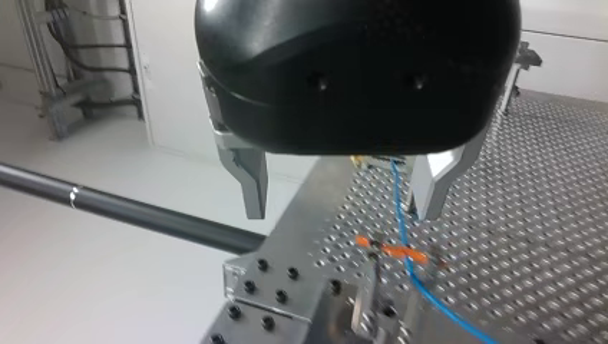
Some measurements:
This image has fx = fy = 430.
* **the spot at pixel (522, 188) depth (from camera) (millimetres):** 563
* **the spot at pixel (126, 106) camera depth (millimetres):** 2133
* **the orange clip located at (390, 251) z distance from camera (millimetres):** 443
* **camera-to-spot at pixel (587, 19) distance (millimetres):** 1175
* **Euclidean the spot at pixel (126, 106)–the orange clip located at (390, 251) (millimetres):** 1996
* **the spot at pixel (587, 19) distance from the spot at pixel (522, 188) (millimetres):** 896
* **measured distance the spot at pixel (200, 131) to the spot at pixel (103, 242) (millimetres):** 595
